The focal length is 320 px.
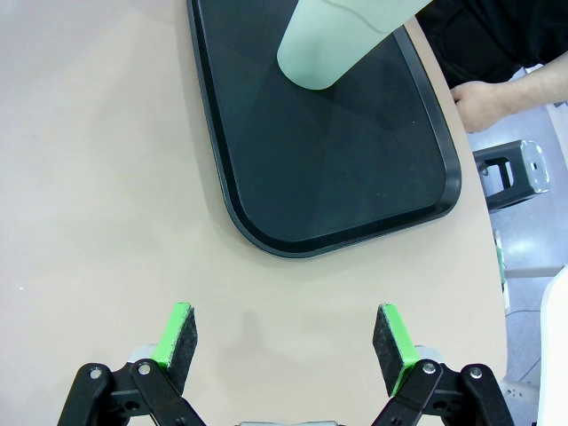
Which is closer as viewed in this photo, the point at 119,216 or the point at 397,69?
the point at 119,216

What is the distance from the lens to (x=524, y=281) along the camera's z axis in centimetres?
154.1

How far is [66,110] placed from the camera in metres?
0.226

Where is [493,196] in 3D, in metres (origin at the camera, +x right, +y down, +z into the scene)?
(1.012, -0.116, 1.329)

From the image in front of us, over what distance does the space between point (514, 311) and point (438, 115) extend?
5.745ft

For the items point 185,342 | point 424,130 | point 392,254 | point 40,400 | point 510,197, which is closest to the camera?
point 185,342

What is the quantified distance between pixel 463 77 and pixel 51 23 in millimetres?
616

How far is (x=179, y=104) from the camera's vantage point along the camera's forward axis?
0.852 feet

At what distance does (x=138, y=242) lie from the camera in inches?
9.22

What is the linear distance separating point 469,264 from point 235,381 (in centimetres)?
28.8

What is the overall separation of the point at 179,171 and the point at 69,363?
0.187 metres

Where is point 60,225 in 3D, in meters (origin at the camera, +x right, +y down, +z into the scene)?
(-0.181, 0.004, 0.215)

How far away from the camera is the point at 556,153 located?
198.6 cm

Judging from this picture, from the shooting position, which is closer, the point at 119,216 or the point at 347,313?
the point at 119,216

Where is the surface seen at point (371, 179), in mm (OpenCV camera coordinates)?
(84, -39, 302)

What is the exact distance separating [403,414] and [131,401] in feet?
0.264

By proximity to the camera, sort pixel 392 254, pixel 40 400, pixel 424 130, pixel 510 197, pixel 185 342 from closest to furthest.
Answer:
pixel 185 342, pixel 40 400, pixel 392 254, pixel 424 130, pixel 510 197

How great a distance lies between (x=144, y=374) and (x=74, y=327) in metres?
0.179

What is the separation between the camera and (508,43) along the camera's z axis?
0.373 m

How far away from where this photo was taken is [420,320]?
302 mm

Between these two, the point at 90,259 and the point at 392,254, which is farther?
the point at 392,254

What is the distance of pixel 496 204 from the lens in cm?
132.2

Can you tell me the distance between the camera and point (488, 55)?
41.1cm
